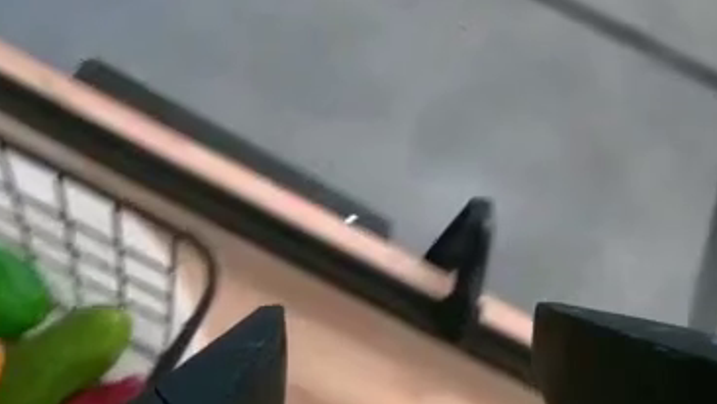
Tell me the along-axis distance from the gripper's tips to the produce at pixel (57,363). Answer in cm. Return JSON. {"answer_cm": 18}
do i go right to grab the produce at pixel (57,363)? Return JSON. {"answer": false}
